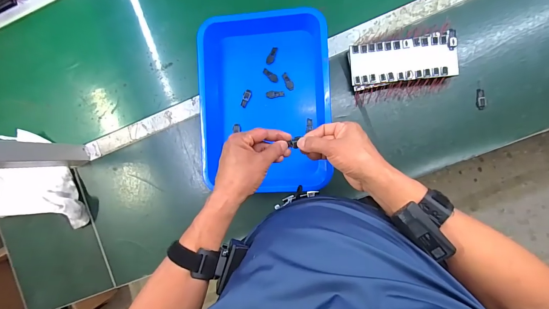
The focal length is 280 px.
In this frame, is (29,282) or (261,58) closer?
(261,58)

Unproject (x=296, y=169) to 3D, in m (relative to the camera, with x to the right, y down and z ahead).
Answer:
(0.048, 0.032, 0.619)

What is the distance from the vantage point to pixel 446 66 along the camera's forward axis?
0.55 m

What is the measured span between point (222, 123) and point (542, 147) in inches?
53.73

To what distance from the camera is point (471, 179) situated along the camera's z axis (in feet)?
4.10

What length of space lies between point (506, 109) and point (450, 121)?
10.3 cm

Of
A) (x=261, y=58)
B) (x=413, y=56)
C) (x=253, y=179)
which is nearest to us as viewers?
(x=253, y=179)

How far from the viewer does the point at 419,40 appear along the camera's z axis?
55.5cm

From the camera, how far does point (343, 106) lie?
0.61 meters

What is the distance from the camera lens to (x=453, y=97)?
571 millimetres

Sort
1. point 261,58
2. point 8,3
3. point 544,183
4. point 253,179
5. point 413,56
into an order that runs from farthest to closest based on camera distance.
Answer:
point 544,183 > point 8,3 > point 261,58 > point 413,56 > point 253,179

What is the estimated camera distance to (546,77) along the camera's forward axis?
1.818 ft

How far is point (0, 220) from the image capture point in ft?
2.23

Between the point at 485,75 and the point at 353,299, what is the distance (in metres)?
0.55

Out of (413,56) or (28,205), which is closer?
(413,56)

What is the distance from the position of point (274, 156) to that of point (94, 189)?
49.1cm

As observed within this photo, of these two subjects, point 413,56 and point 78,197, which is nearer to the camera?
point 413,56

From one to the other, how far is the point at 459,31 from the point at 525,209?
1.07m

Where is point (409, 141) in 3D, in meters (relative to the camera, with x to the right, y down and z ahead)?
(0.277, -0.027, 0.584)

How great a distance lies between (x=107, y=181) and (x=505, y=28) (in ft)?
2.96

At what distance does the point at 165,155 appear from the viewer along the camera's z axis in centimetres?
64.8

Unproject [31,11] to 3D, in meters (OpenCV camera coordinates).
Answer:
(-0.603, -0.355, 0.706)

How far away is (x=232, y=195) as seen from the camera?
37.4 cm
